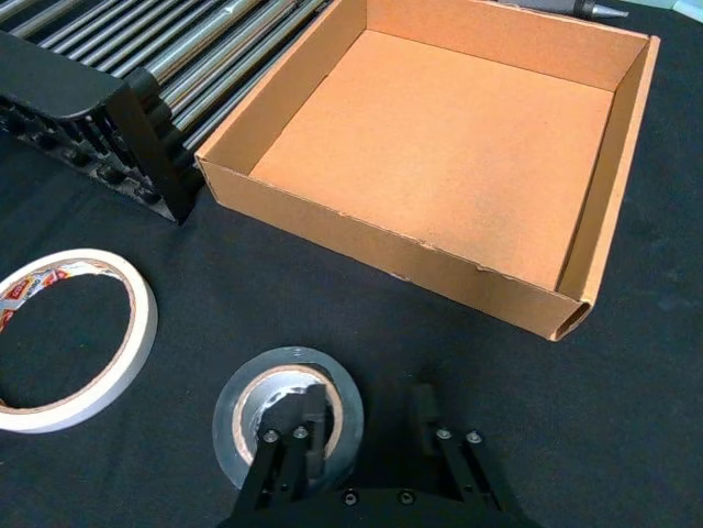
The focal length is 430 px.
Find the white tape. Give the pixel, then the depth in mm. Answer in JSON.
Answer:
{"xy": [68, 336], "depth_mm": 217}

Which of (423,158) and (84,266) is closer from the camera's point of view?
(84,266)

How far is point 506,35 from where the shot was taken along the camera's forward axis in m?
0.295

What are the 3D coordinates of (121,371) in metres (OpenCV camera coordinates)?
(-0.106, 0.046, 0.195)

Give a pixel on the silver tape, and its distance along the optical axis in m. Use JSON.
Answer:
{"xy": [236, 408], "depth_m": 0.183}

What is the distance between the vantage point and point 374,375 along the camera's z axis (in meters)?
0.199

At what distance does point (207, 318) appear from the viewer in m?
0.218

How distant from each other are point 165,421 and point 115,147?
5.84 inches

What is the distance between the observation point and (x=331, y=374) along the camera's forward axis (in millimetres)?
189

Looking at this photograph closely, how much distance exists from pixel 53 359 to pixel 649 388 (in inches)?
11.06

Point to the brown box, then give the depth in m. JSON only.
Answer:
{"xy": [385, 237], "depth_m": 0.201}

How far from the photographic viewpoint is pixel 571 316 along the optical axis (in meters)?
0.181

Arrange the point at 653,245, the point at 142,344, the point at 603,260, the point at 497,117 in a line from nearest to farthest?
the point at 603,260 → the point at 142,344 → the point at 653,245 → the point at 497,117

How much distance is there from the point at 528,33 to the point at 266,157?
194 millimetres

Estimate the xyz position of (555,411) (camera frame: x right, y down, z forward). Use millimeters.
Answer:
(88, 62, 187)

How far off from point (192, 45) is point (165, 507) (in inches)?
8.27

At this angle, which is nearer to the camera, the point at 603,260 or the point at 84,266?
the point at 603,260

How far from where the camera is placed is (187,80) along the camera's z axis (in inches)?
8.54

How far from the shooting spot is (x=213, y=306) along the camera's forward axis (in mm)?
221

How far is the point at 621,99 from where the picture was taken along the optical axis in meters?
0.263
